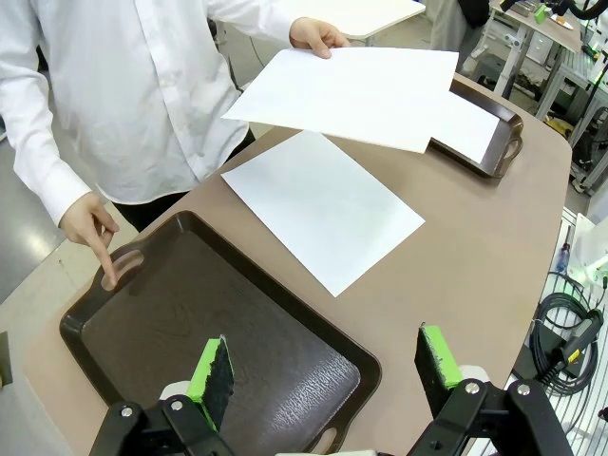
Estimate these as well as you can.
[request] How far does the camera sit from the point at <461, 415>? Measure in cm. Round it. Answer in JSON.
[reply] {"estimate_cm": 8}
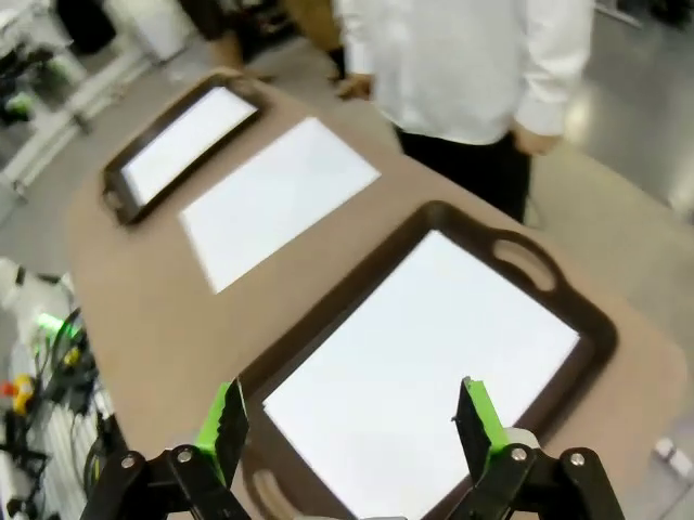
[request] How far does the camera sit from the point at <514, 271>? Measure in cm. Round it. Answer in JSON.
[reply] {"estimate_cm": 42}
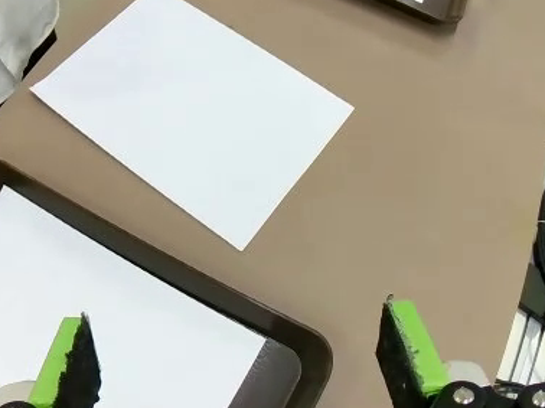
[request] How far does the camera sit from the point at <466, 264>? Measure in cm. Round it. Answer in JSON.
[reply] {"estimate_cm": 52}
